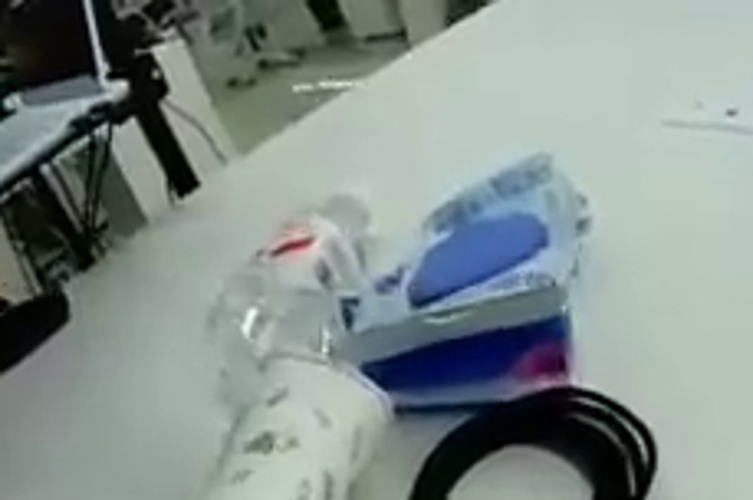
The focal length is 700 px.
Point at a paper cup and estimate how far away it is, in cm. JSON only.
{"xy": [297, 452], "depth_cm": 27.4}
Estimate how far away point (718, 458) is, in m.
0.261
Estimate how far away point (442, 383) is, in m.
0.335
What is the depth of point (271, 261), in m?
0.413
